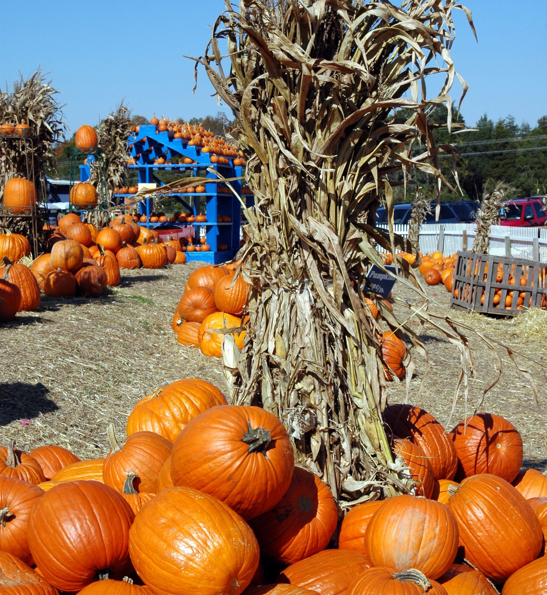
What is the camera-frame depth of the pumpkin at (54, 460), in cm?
323.0
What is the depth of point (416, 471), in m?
2.777
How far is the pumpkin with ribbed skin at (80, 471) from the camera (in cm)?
271.5
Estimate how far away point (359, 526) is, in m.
2.486
